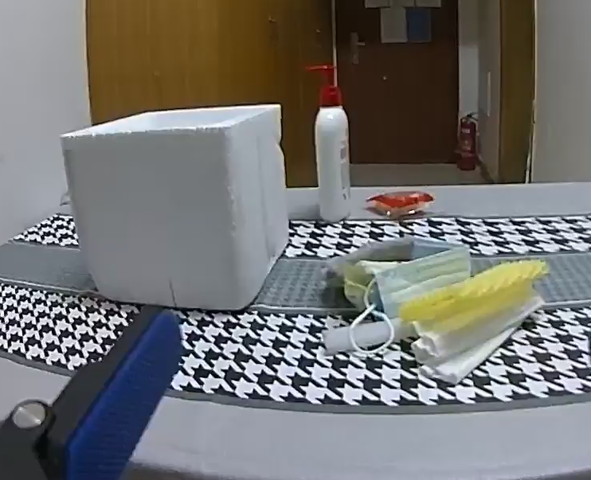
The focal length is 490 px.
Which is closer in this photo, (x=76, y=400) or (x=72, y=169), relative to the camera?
(x=76, y=400)

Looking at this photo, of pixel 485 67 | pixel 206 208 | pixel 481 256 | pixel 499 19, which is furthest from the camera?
pixel 485 67

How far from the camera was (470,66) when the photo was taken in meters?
3.695

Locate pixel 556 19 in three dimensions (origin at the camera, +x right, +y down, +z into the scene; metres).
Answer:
(1.036, -0.879, 1.616)

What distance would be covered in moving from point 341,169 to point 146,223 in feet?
0.933

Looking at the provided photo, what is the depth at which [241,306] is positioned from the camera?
0.429 metres

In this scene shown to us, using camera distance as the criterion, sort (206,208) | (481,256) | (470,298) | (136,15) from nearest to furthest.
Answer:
1. (470,298)
2. (206,208)
3. (481,256)
4. (136,15)

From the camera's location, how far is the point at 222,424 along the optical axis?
29.6 cm

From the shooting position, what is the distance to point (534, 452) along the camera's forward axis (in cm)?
23.6

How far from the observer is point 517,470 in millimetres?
227

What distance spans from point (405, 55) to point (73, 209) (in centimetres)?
384.8

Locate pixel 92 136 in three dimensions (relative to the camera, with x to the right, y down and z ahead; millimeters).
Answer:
(-186, -86, 409)

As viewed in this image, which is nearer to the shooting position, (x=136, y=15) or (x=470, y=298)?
(x=470, y=298)

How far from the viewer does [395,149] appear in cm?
409.8

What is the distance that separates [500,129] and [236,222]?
2.882 metres

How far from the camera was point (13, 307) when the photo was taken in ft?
1.471

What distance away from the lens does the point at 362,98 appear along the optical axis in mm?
4003

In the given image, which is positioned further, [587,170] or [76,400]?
[587,170]

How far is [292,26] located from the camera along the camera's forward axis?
2.556 meters

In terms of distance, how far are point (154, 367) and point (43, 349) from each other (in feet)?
1.118

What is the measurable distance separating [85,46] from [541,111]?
1.983m

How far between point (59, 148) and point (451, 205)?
149.7cm

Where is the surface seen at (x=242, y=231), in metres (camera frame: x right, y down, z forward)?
(-0.045, -0.007, 0.412)
